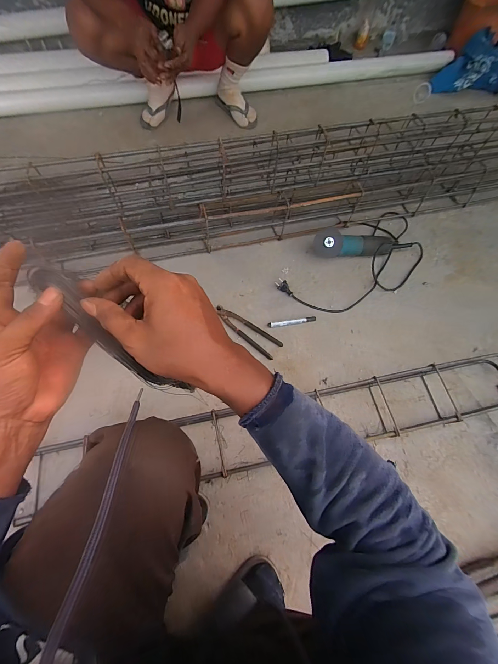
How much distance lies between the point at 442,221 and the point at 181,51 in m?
0.992

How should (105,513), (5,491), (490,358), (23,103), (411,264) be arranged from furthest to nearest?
(23,103) > (411,264) > (490,358) > (5,491) > (105,513)

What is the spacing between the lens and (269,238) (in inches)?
37.72

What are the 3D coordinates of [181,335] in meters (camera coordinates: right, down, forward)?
(-0.056, 0.003, 0.231)

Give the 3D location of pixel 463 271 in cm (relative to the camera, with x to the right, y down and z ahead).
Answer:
(72.0, -20.3, 93.3)

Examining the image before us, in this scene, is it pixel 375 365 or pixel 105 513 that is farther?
pixel 375 365

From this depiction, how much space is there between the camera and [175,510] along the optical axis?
0.286m

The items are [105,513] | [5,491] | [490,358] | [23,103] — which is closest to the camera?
[105,513]

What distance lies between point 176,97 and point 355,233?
975 mm

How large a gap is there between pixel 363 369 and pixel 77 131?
4.927 ft

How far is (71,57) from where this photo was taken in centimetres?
123.2

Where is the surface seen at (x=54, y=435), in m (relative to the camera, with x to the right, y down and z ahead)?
(-0.473, 0.251, 0.675)

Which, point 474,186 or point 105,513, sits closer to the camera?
point 105,513

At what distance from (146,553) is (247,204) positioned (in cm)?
88.4

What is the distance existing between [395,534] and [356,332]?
25.06 inches

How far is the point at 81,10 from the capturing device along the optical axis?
788 millimetres

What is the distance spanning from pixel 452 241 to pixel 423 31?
5.330 feet

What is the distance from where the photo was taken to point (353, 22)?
4.925 ft

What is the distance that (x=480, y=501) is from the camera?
2.063ft

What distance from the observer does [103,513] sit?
21.8cm

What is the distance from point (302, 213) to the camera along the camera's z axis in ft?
3.269

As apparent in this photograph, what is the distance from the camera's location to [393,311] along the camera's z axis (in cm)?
85.6

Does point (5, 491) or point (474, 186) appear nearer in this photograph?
point (5, 491)
